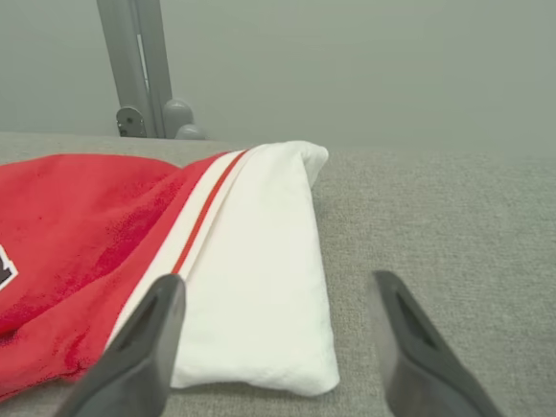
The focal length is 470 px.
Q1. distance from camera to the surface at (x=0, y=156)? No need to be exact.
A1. 32 centimeters

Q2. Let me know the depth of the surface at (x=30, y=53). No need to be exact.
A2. 60 centimeters

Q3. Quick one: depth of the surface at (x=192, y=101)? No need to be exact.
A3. 66 centimeters

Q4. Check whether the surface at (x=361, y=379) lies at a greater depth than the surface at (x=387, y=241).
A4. no

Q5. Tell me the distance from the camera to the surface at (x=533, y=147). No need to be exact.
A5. 68 centimeters

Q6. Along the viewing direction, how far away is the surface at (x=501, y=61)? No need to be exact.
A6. 60 centimeters

